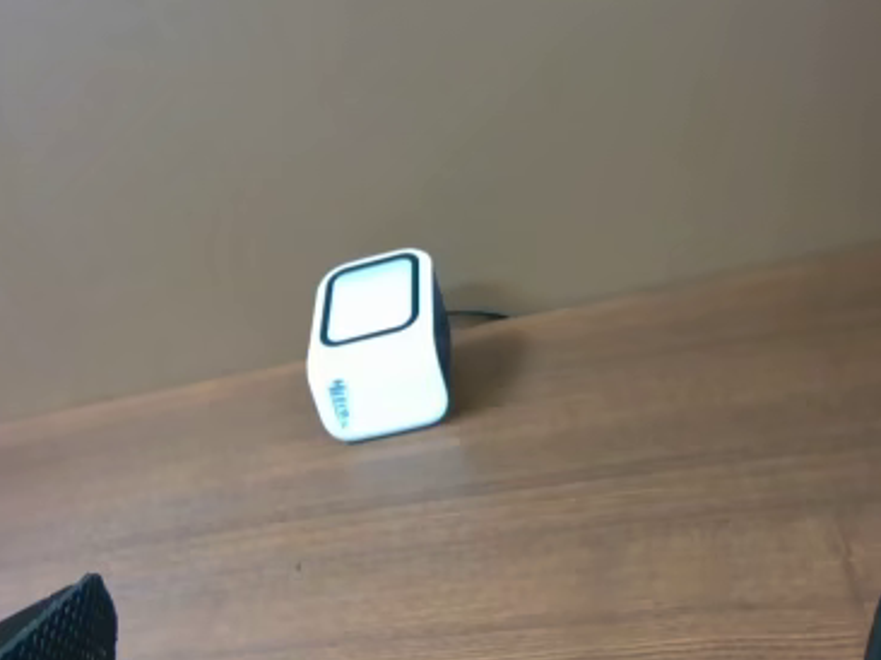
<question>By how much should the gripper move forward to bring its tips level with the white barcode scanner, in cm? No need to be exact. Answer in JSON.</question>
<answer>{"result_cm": 38}</answer>
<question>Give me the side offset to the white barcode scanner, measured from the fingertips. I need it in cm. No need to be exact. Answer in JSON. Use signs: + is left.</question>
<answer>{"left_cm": 8}</answer>
